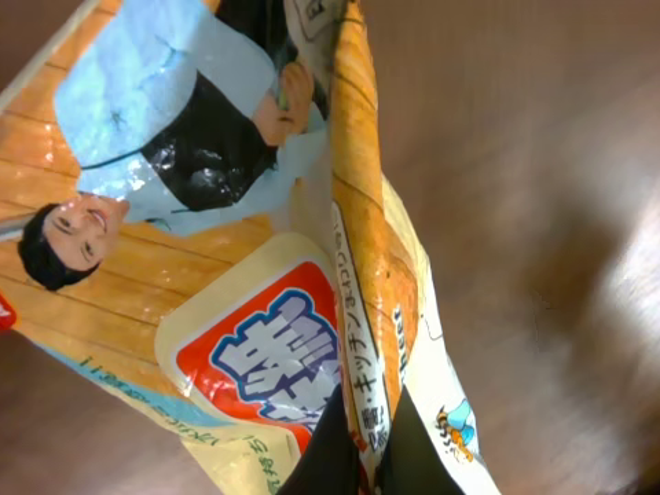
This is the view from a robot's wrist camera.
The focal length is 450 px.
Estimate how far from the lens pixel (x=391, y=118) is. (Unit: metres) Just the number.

0.302

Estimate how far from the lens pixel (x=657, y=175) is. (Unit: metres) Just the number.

0.320

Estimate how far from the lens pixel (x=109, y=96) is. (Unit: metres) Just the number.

0.278

